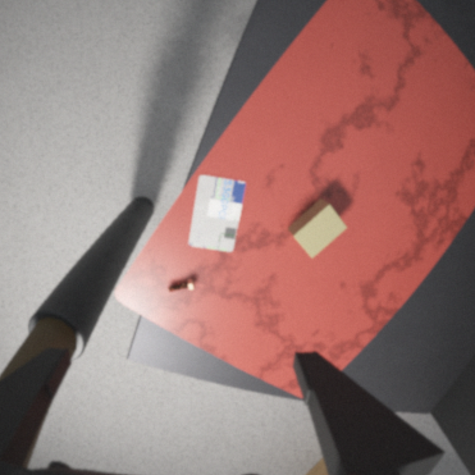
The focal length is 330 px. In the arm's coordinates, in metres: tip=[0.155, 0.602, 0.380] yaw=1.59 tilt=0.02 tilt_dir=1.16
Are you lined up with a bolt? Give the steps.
Bolt: pixel (183, 286)
Going straight down, the gripper lands at: (193, 196)
Offset right in the picture ≈ -0.014 m
Offset up in the picture ≈ -0.110 m
Picture right, in the arm's axes = (cos(yaw), sin(yaw)) = (cos(1.59), sin(1.59)) = (-0.019, 1.000)
Picture up, in the arm's axes = (-sin(yaw), cos(yaw)) = (-1.000, -0.019)
Move = offset right × picture right + offset up × picture up = -0.014 × (-0.019, 1.000) + (-0.110) × (-1.000, -0.019) = (0.110, -0.012) m
Goal = tip + move = (0.155, 0.602) + (0.110, -0.012) = (0.265, 0.590) m
Distance to move = √(0.110² + (-0.012)²) = 0.111 m
Lined up (within 0.02 m)? 0.111 ≥ 0.02, so no
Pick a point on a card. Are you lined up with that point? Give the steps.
Card: pixel (217, 213)
Going straight down, the gripper lands at: (193, 196)
Offset right in the picture ≈ 0.027 m
Offset up in the picture ≈ -0.020 m
Picture right, in the arm's axes = (cos(yaw), sin(yaw)) = (cos(1.59), sin(1.59)) = (-0.019, 1.000)
Picture up, in the arm's axes = (-sin(yaw), cos(yaw)) = (-1.000, -0.019)
Move = offset right × picture right + offset up × picture up = 0.027 × (-0.019, 1.000) + (-0.020) × (-1.000, -0.019) = (0.019, 0.027) m
Goal = tip + move = (0.155, 0.602) + (0.019, 0.027) = (0.174, 0.629) m
Distance to move = √(0.019² + 0.027²) = 0.033 m
Lined up (within 0.02 m)? 0.033 ≥ 0.02, so no
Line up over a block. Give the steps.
Block: pixel (316, 227)
Going straight down, the gripper lands at: (193, 196)
Offset right in the picture ≈ 0.139 m
Offset up in the picture ≈ -0.029 m
Picture right, in the arm's axes = (cos(yaw), sin(yaw)) = (cos(1.59), sin(1.59)) = (-0.019, 1.000)
Picture up, in the arm's axes = (-sin(yaw), cos(yaw)) = (-1.000, -0.019)
Move = offset right × picture right + offset up × picture up = 0.139 × (-0.019, 1.000) + (-0.029) × (-1.000, -0.019) = (0.026, 0.140) m
Goal = tip + move = (0.155, 0.602) + (0.026, 0.140) = (0.181, 0.742) m
Distance to move = √(0.026² + 0.140²) = 0.142 m
Lined up to begin with (within 0.02 m)? 0.142 ≥ 0.02, so no
